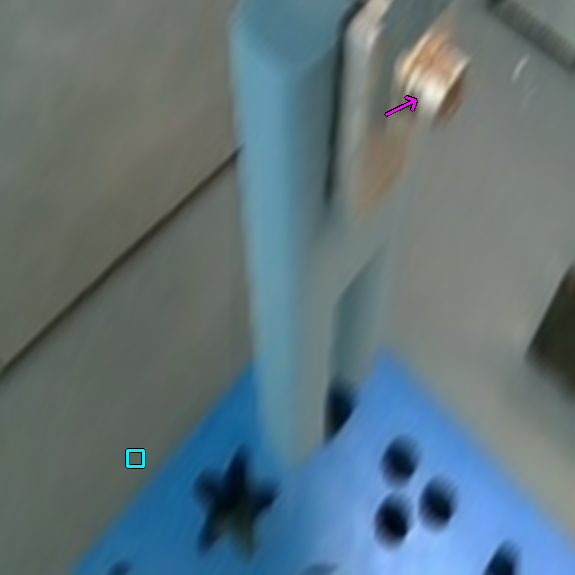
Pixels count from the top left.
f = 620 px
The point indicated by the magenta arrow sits 4 in from the camera.
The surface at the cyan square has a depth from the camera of 16 in.
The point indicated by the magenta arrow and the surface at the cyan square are 13 in apart.
